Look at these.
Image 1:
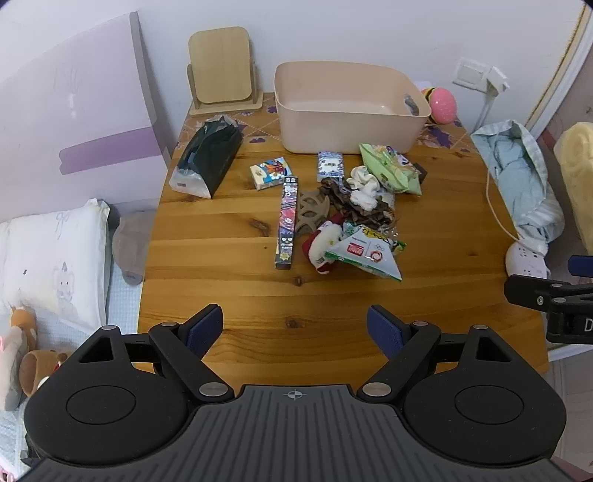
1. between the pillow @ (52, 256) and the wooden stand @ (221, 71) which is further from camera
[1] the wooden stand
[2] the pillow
2
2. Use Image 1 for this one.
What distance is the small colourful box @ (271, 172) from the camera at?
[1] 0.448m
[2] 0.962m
1
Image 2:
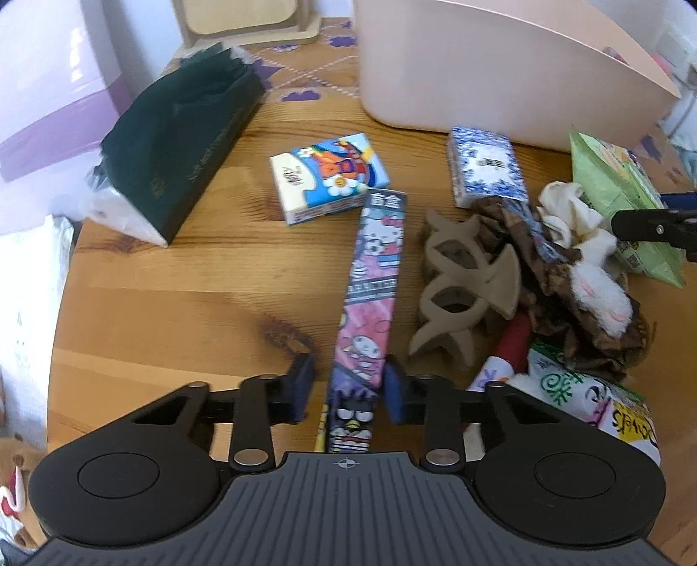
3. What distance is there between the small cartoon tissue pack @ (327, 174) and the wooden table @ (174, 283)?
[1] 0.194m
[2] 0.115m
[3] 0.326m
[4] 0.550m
2
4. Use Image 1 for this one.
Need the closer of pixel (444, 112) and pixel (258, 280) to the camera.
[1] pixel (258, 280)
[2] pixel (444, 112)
1
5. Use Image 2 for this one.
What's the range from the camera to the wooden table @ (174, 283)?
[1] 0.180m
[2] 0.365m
1
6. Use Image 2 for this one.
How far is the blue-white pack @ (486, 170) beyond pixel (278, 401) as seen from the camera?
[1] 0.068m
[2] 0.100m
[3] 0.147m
2
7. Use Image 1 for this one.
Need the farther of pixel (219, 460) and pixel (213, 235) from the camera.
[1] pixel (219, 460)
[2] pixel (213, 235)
2
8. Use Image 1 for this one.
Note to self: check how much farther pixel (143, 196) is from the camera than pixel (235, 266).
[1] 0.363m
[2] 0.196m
1
